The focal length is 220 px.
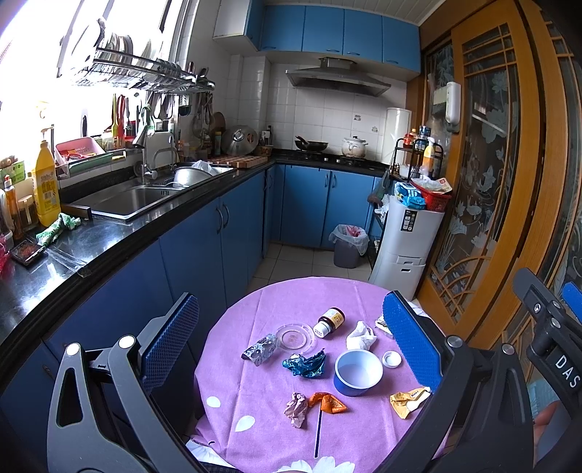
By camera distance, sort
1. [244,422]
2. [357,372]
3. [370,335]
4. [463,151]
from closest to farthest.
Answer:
[244,422]
[357,372]
[370,335]
[463,151]

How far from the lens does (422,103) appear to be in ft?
5.12

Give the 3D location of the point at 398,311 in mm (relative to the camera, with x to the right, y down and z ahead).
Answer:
(51, 36, 94)

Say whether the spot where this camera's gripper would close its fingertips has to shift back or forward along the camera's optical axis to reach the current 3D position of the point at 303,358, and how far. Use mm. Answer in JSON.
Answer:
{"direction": "forward", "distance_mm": 237}

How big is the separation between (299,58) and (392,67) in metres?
0.87

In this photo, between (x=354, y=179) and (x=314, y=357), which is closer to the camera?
(x=314, y=357)

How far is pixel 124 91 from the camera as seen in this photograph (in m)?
0.63

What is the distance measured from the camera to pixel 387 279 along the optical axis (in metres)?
1.38

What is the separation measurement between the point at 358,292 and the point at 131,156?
1137mm

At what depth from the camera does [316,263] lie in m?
1.87

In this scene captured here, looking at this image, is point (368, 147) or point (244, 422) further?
point (368, 147)

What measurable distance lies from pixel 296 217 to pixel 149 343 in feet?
6.25

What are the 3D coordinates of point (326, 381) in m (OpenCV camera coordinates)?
(0.066, 0.270, 0.346)

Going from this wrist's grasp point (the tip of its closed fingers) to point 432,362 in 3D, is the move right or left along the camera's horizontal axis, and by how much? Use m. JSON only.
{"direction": "right", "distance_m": 0.054}

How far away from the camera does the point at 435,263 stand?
130.8 centimetres

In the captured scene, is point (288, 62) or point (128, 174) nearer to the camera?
point (128, 174)

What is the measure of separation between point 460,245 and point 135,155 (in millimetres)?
1831

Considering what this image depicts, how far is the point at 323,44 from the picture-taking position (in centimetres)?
141.6

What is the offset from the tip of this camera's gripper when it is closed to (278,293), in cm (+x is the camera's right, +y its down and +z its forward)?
(-3.0, 12.1, 44.6)

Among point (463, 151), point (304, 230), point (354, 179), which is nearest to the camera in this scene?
point (463, 151)

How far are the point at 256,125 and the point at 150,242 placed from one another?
5.963 feet

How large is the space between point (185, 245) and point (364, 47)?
6.806ft

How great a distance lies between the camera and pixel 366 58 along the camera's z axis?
1.43m

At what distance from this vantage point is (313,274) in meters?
1.72

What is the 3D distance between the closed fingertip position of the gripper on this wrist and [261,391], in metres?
0.31

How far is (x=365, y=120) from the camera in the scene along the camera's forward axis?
200.1cm

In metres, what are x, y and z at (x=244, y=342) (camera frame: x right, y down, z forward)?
(-0.094, 0.224, 0.419)
